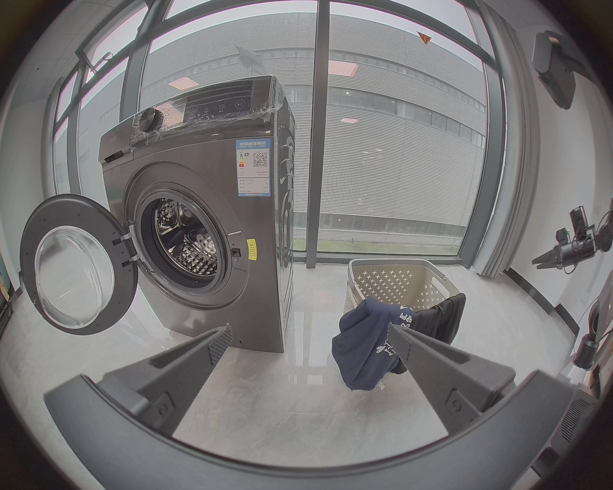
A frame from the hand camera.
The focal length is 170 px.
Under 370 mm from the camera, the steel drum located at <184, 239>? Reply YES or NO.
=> NO
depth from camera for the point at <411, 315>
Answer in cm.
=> About 35.3 cm from the camera.
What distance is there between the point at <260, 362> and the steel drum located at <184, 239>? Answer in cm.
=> I'd say 60.0 cm.
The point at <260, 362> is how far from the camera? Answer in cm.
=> The camera is 54.8 cm from the point at <260, 362>.
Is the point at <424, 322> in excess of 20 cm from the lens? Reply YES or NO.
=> YES
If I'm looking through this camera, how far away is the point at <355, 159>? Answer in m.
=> The depth is 0.986 m.
